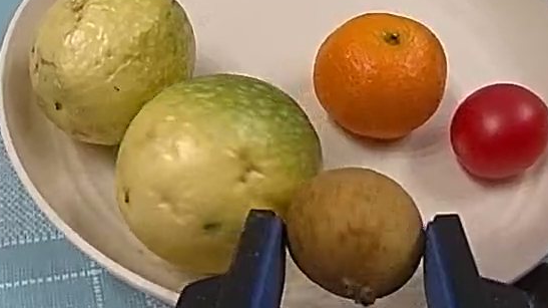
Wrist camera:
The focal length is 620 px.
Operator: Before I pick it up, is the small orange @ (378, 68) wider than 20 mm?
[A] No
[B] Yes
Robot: B
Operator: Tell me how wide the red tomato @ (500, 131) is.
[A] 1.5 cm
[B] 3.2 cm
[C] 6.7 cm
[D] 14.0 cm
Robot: B
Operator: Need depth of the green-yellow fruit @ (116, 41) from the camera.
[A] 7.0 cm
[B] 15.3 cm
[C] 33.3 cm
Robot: B
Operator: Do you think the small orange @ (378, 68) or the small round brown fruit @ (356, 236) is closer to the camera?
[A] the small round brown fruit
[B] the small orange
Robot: A
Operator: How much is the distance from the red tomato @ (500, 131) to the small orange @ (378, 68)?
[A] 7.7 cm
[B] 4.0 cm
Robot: B
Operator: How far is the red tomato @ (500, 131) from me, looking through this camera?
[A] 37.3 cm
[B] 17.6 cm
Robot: B
